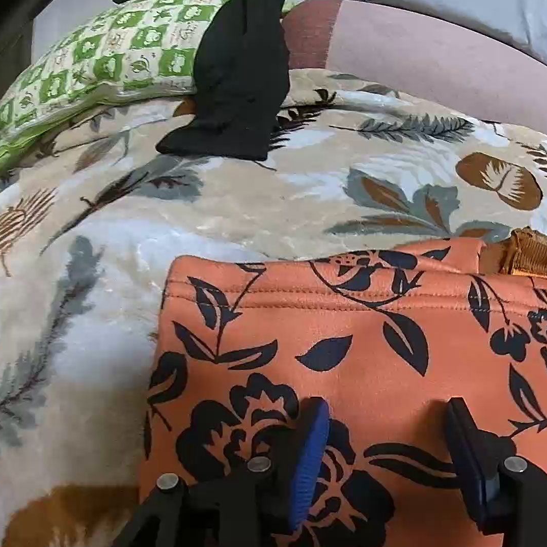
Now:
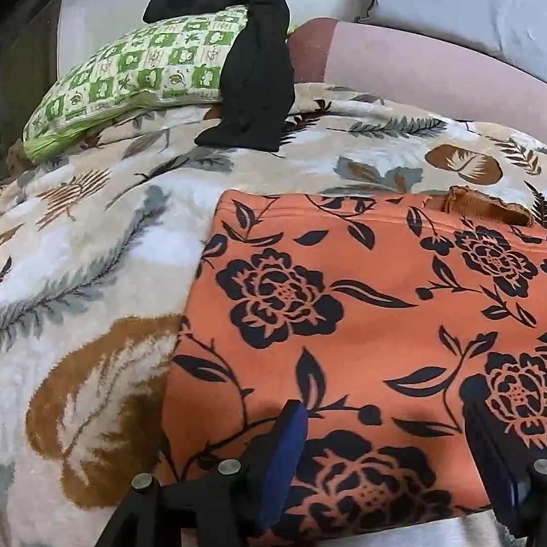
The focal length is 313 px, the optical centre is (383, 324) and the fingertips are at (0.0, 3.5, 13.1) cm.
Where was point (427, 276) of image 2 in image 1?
[505, 411]
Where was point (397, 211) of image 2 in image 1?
[453, 285]
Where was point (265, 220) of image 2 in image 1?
[246, 313]
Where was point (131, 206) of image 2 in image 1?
[54, 273]
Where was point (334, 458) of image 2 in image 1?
out of view
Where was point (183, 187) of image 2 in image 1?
[121, 237]
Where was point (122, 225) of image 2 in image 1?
[46, 305]
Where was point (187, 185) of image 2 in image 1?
[127, 233]
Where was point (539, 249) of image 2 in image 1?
out of view
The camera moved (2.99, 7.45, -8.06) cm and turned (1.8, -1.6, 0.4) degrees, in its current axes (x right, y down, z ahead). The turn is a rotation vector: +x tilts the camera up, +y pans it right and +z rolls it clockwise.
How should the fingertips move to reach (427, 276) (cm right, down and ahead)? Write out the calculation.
Same point in image 1: (505, 411)
Lens distortion: large, but it has little effect on this depth
Corrected for the turn = (505, 411) rotated by (-1.8, 1.6, -0.4) degrees = (517, 422)
Disparity in y = 422 - 276 = 146 px
Pixels from centre = 422 - 324 = 98 px
Depth = (focal length * move down - pixels from centre * move ahead) / disparity = (313 * 7.45 - 98 * (-8.06)) / 146 = (2331.85 - (-789.88)) / 146 = 3121.73 / 146 = 21.4 cm
Right of the camera = (x - centre x) * depth / focal length = (427 - 383) * 21.4 / 313 = 3.0 cm
Down from the camera = (y - centre y) * depth / focal length = (276 - 324) * 21.4 / 313 = -3.3 cm
Offset = (right, down, depth) - fingertips = (3.0, -3.3, 21.4) - (0.0, 3.5, 13.1) = (3.0, -6.8, 8.3) cm
Would the fingertips close on that exact spot? no
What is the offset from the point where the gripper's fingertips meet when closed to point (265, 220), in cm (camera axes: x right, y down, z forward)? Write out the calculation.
Same point in image 1: (246, 313)
Lens distortion: too large to triangulate
Depth: about 20.4 cm
Right of the camera: about -8.5 cm
Down from the camera: about -7.5 cm
Offset = (right, down, depth) - fingertips = (-8.5, -7.5, 20.4) - (0.0, 3.5, 13.1) = (-8.5, -11.0, 7.3) cm
Would the fingertips close on that exact spot? no
